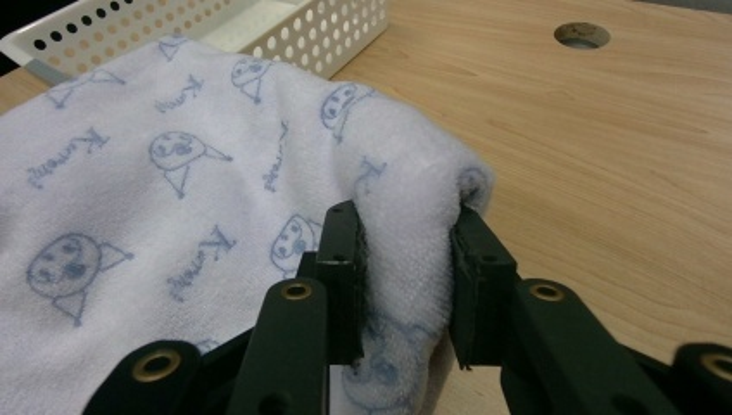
Query: Find the depth of pixel (180, 109). Roughly is fine.
Result: Maybe 16 cm.
Query: What's the z-distance of pixel (45, 391) from the camera? Roughly is fine.
Result: Around 10 cm.
Query: Estimate the camera's range to pixel (164, 70). Roughly is fine.
Result: Somewhere near 16 cm.
Query: In this picture, how far from the camera is pixel (515, 23)? Roughly is fine.
Result: About 39 cm.
Query: Find the distance between pixel (677, 161) and the camera. Roughly is fine.
Result: Pixel (677, 161) sits about 26 cm away.
Query: depth from camera for pixel (125, 291)
Roughly is fine.
Result: Depth: 11 cm.
